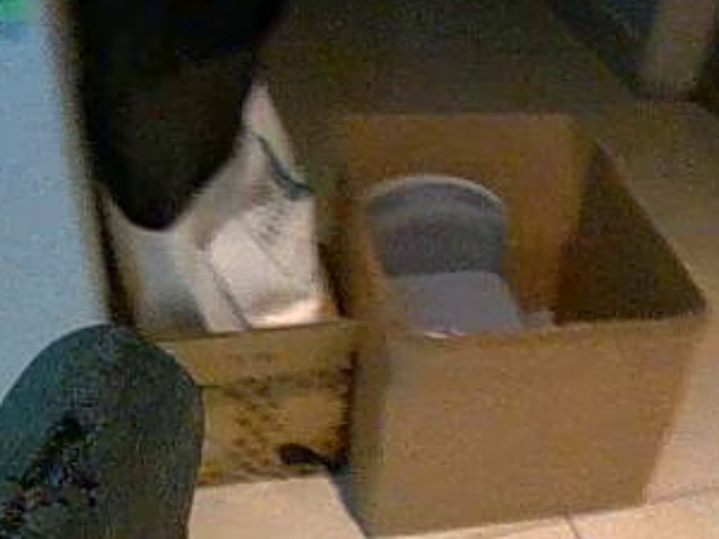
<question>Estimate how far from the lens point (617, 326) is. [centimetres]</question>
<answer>Estimated at 83.5 cm.</answer>
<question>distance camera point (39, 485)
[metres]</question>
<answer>The depth is 0.070 m.</answer>
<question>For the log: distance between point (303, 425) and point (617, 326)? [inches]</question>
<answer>Around 13.1 in.</answer>
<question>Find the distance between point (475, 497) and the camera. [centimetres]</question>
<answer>Approximately 93.9 cm.</answer>
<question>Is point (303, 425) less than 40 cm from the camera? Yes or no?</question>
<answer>No</answer>
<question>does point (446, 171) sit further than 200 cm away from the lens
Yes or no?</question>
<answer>No</answer>
